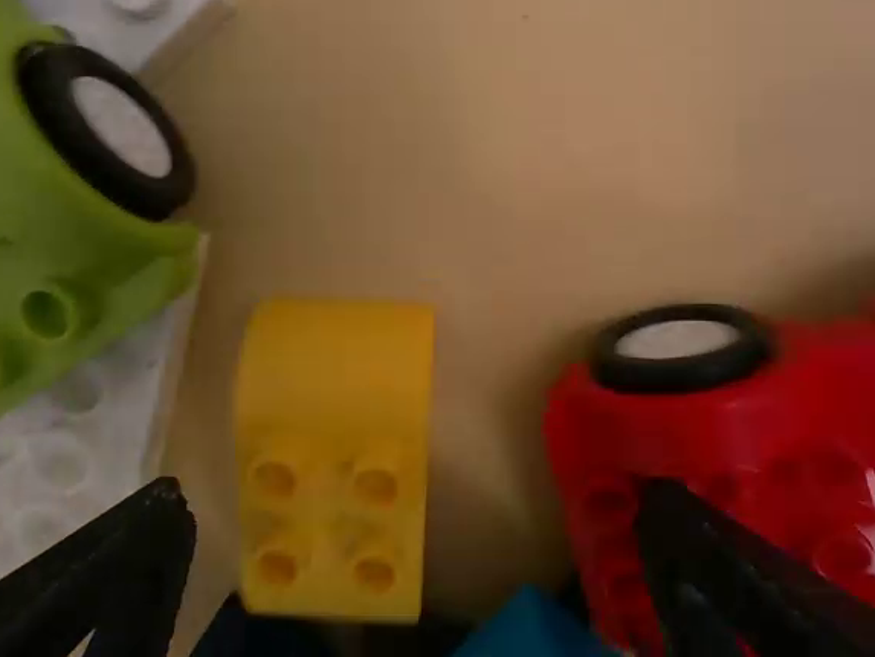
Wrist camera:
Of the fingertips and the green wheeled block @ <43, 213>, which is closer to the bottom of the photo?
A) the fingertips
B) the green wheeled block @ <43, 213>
A

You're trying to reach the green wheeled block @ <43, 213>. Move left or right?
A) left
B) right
A

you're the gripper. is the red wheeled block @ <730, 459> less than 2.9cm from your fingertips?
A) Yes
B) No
B

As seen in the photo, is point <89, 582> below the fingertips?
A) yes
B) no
A

